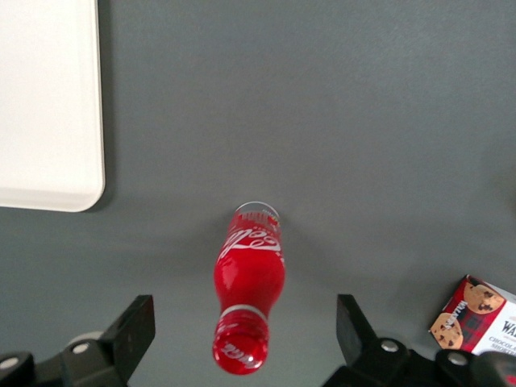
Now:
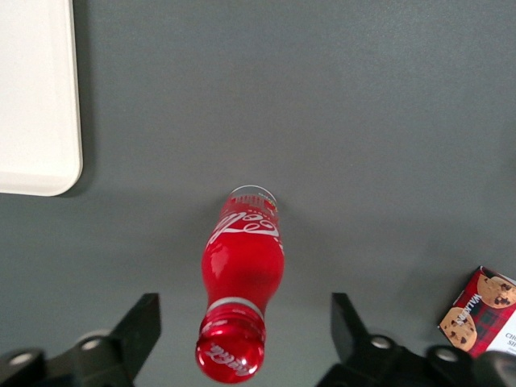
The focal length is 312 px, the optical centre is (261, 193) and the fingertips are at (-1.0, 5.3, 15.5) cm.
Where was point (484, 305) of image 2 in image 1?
[469, 311]
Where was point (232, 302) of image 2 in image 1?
[241, 309]
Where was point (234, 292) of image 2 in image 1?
[242, 300]
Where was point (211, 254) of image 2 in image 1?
[222, 267]
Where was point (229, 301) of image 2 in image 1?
[238, 307]
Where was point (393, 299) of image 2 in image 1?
[386, 305]
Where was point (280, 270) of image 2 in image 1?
[282, 281]
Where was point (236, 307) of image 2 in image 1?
[245, 312]
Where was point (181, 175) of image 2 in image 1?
[192, 191]
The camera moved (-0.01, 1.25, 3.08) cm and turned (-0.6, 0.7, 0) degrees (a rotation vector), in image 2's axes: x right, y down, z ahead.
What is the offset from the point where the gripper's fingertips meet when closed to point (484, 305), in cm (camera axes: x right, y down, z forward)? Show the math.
In image 1: (469, 311)
Lens distortion: small
Without the rotation = (469, 311) rotated by (0.6, -0.7, 0) degrees = (463, 306)
Disparity in x = 463 - 484 = -21 px
Pixels from centre = 463 - 261 = 202 px
Depth = (focal length · move right - pixels from centre · move ahead) / disparity = (312 · (-0.01) - 202 · 3.08) / (-21) = (-3.12 - 622.16) / (-21) = -625.28 / (-21) = 29.8 cm
Right of the camera ≈ 21.5 cm
Down from the camera ≈ 10.8 cm
From the fingertips = (right, down, depth) - fingertips = (21.5, 10.8, 29.8) - (-1.0, 5.3, 15.5) = (22.5, 5.5, 14.3) cm
If I closed now, would that point be between the fingertips? no
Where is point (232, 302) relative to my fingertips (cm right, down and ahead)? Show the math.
In image 1: (241, 309)
Lens distortion: small
Without the rotation = (241, 309) rotated by (0.6, -0.7, 0) degrees = (237, 305)
Disparity in x = 237 - 232 = 5 px, too small to triangulate
Depth ≈ 13.9 cm
Right of the camera = (x - centre x) · depth / focal length = (232 - 261) · 13.9 / 312 = -1.3 cm
Down from the camera = (y - centre y) · depth / focal length = (302 - 193) · 13.9 / 312 = 4.9 cm
From the fingertips = (right, down, depth) - fingertips = (-1.3, 4.9, 13.9) - (-1.0, 5.3, 15.5) = (-0.3, -0.4, -1.6) cm
If I closed now, would that point be between the fingertips? yes
